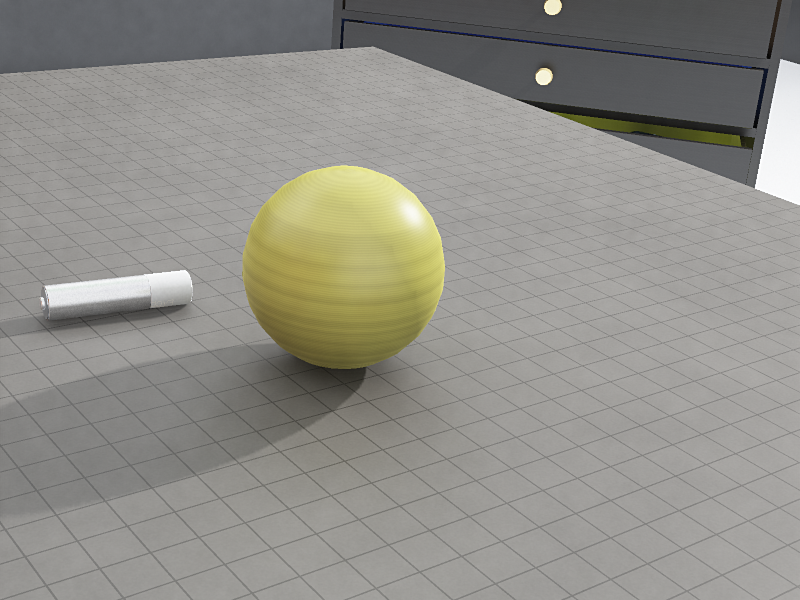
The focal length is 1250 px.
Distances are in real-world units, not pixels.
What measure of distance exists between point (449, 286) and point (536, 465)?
0.380ft

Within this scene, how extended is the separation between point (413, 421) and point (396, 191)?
0.062 metres

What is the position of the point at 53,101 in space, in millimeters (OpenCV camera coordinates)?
(-164, -94, 594)

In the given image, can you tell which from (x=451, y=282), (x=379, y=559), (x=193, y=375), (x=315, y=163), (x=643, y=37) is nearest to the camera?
(x=379, y=559)

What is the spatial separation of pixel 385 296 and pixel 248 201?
0.170 metres

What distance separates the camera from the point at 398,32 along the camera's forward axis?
2.051 meters

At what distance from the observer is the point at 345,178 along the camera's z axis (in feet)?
1.103

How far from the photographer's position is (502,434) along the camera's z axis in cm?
32.9

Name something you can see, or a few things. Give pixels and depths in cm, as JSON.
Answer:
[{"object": "battery", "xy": [115, 295], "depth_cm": 37.4}]

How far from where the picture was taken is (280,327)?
0.336 meters

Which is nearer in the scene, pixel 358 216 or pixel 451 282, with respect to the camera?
pixel 358 216

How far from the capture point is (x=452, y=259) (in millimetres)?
444

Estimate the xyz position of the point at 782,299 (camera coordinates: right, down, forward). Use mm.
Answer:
(132, 0, 433)

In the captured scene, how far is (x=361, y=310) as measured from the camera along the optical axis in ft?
1.073

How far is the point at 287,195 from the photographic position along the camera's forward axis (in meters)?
0.337

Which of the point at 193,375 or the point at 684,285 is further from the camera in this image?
the point at 684,285

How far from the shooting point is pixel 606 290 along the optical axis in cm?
42.8

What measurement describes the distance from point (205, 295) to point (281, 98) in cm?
25.5
